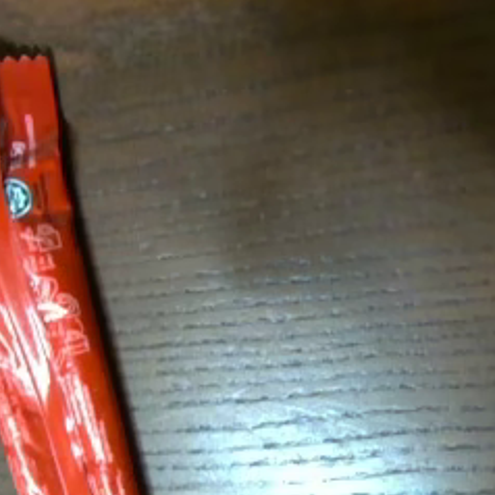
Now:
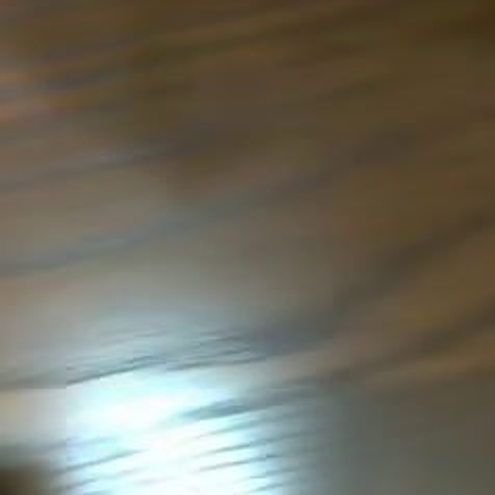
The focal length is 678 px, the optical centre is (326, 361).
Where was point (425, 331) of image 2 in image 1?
out of view
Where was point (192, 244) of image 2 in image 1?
out of view
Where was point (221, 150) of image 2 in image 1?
out of view
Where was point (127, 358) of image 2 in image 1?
out of view
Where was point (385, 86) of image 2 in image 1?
out of view
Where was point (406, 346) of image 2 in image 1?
out of view
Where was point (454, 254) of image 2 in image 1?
out of view
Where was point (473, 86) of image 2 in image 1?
out of view
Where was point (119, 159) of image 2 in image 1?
out of view
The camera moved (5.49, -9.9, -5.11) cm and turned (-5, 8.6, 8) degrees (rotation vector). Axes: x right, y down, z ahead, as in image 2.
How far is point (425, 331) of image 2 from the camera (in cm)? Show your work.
Same point in image 1: out of view, so can't triangulate
Estimated depth ≈ 16.9 cm
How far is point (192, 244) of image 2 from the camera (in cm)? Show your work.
Same point in image 1: out of view, so can't triangulate
Estimated depth ≈ 15.6 cm
